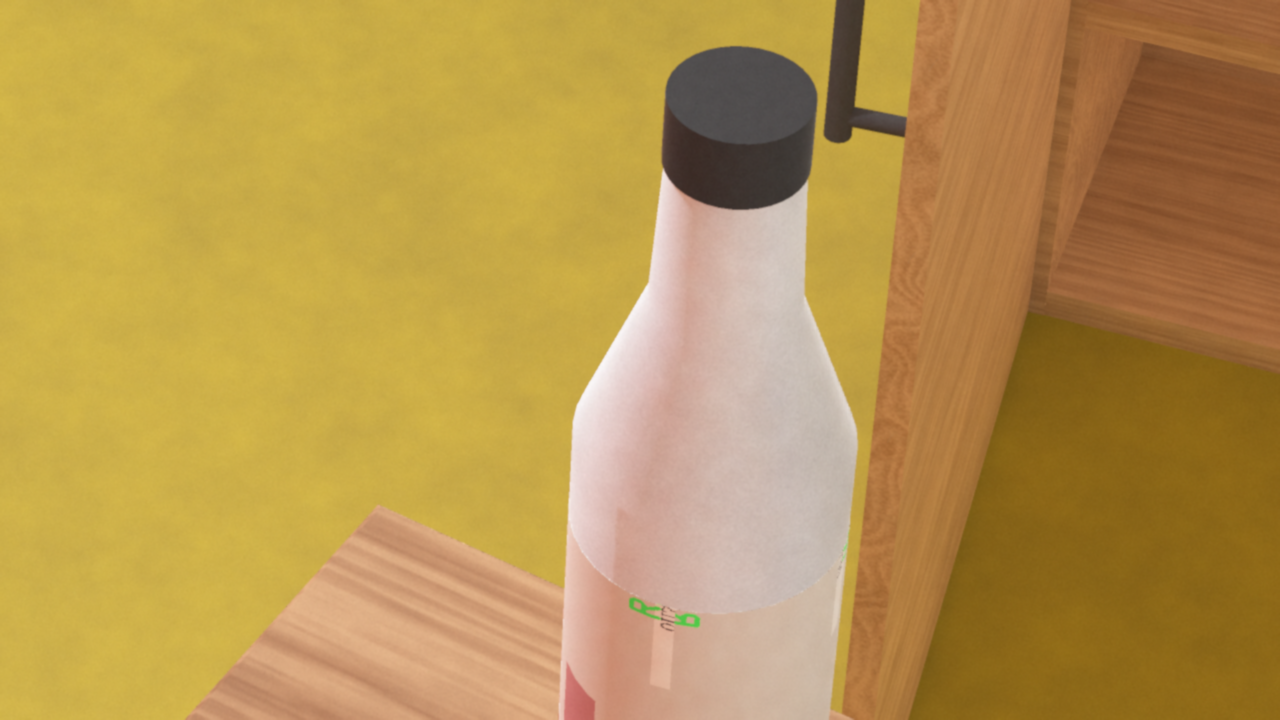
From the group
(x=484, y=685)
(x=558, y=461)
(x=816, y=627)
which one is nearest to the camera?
(x=816, y=627)

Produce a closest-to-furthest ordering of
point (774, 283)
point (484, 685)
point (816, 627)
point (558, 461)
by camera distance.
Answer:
1. point (774, 283)
2. point (816, 627)
3. point (484, 685)
4. point (558, 461)

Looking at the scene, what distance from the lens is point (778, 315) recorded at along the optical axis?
0.93 metres

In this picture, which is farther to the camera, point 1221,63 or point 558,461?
point 1221,63

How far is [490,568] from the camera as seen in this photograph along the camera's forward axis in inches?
44.36

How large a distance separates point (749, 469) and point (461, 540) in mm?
1238

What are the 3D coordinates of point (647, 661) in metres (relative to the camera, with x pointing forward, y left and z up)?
(0.974, -0.002, -0.064)

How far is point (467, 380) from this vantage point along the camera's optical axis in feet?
7.39

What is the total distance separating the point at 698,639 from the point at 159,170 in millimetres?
1421

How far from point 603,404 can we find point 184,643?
1188 millimetres

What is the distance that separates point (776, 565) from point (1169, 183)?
1.43 metres

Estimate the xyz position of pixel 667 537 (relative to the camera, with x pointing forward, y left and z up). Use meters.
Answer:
(0.947, -0.006, -0.037)

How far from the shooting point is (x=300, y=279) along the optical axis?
2299 millimetres

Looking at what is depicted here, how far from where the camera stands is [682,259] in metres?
0.92

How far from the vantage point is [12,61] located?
2.41 meters

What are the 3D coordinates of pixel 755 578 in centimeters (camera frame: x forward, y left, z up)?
(95.5, -2.4, -4.5)

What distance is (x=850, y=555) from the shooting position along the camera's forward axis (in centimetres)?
217.5

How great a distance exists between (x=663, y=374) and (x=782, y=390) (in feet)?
0.08

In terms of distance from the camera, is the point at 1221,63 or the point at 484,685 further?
the point at 1221,63

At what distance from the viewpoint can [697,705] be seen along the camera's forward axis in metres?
0.98

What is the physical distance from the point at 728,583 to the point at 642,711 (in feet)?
0.15

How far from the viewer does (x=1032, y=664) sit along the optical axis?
212.9 centimetres
